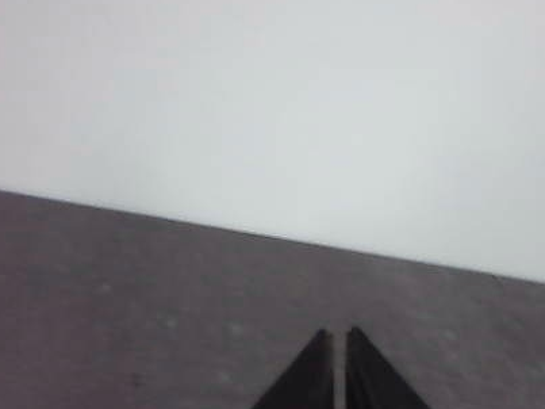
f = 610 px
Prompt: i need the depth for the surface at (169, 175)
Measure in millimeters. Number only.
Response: 766

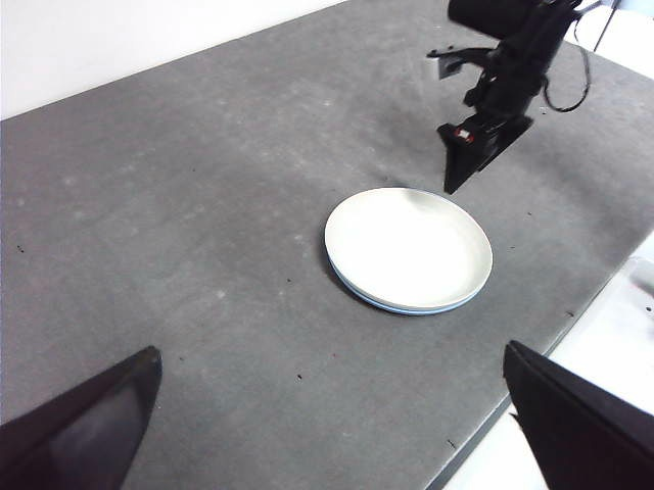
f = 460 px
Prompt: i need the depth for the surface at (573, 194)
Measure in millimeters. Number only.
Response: 670

